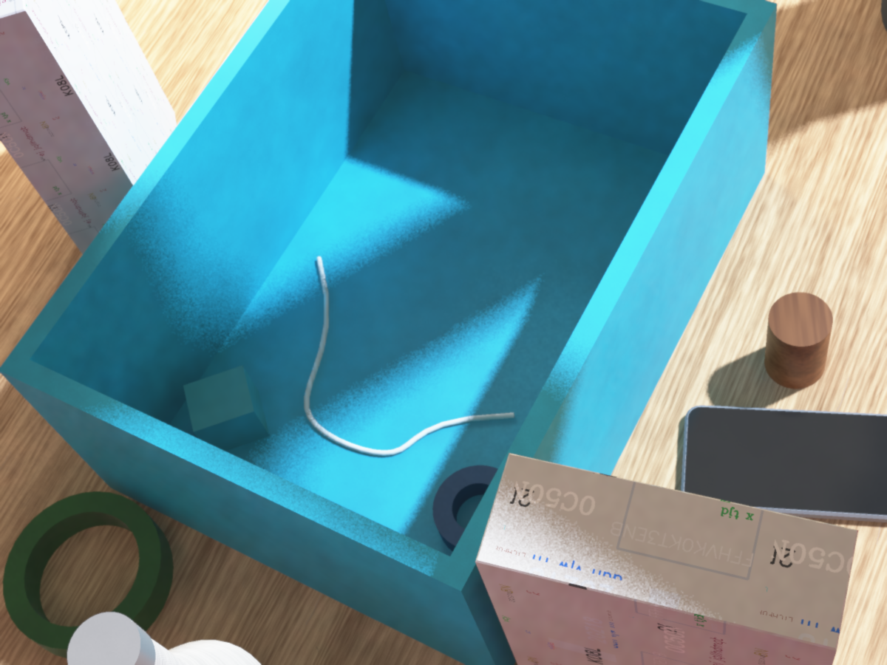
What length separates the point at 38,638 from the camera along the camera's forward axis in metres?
0.837

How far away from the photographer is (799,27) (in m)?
1.005

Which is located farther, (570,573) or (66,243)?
(66,243)

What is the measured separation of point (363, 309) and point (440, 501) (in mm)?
167

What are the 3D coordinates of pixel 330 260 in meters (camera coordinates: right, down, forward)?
(-0.081, -0.052, 0.967)

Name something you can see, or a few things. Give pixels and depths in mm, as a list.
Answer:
- block (226,409): 876 mm

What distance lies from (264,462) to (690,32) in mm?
389

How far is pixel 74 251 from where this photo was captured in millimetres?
1012

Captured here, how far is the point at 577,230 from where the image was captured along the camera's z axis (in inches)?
37.20

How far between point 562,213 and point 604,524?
38.3 centimetres

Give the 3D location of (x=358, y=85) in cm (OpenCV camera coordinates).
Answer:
(-6.2, -18.1, 98.7)

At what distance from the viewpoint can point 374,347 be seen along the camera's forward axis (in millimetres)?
925

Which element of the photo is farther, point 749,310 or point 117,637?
point 749,310

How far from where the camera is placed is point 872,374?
85.9 cm

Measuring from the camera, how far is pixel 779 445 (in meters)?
0.837

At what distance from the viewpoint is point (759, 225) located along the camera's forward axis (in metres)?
0.926

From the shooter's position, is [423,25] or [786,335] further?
[423,25]

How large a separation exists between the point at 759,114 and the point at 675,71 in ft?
0.202
